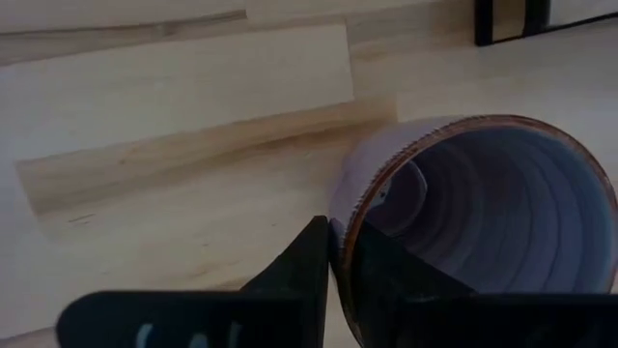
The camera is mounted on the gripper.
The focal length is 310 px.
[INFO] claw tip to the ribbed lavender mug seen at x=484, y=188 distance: 7 centimetres
